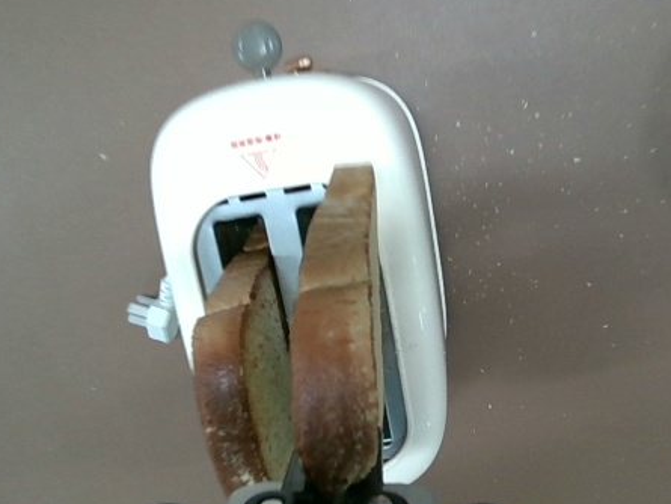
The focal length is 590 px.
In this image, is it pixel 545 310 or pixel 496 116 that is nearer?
pixel 496 116

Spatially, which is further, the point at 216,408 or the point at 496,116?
the point at 496,116

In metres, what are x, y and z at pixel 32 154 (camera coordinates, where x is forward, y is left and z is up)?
(0.458, 0.231, 0.074)

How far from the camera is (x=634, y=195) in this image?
403 millimetres

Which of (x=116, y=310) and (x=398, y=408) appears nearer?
(x=398, y=408)

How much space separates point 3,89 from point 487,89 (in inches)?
14.08

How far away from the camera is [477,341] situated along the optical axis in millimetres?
447

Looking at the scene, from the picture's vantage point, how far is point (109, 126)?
17.51 inches

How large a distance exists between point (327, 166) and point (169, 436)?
1.098 feet

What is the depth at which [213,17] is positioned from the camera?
0.415 metres

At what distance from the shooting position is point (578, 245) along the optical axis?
418 millimetres

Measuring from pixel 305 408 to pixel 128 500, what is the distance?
1.554 feet

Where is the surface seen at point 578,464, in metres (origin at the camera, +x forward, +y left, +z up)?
(0.459, -0.195, -0.171)

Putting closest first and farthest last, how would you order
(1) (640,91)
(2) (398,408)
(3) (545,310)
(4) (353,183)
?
(4) (353,183) < (2) (398,408) < (1) (640,91) < (3) (545,310)

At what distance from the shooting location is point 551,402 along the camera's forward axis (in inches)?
17.73

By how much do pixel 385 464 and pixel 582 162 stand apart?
0.251m

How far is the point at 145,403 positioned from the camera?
1.637 ft

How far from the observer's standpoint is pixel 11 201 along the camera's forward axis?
0.471 m

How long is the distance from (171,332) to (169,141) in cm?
22.0

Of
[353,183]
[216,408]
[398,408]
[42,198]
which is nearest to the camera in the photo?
[353,183]

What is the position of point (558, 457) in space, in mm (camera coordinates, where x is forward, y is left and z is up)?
(461, -180, -166)

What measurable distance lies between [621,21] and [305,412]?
14.71 inches

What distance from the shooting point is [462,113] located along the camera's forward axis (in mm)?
407
